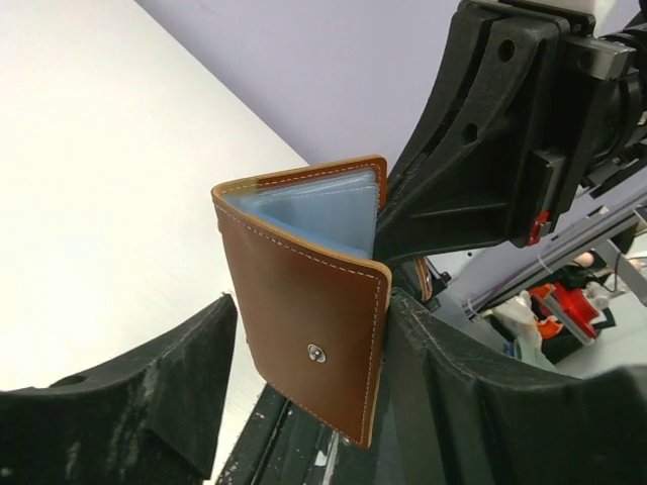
Q1. What's the distance from my viewpoint to the point at [614, 102]?
A1. The depth at the point at [614, 102] is 16.8 cm.

Q2. What's the distance from my viewpoint to the point at [191, 227]?
A2. The depth at the point at [191, 227] is 47.2 cm.

Q3. What's the distance from my viewpoint to the point at [45, 243]?
A3. The depth at the point at [45, 243] is 34.6 cm.

Q4. What's the distance from my viewpoint to the point at [572, 42]?
A4. The depth at the point at [572, 42] is 14.3 cm.

Q5. What's the distance from my viewpoint to the point at [174, 24]?
A5. The depth at the point at [174, 24] is 73.8 cm.

Q6. What's the distance from my viewpoint to the point at [19, 334]?
A6. The depth at the point at [19, 334] is 29.3 cm.

Q7. Distance from the point at [614, 102] to the point at [174, 24]?
A7. A string stretched from the point at [174, 24] to the point at [614, 102] would measure 78.8 cm.

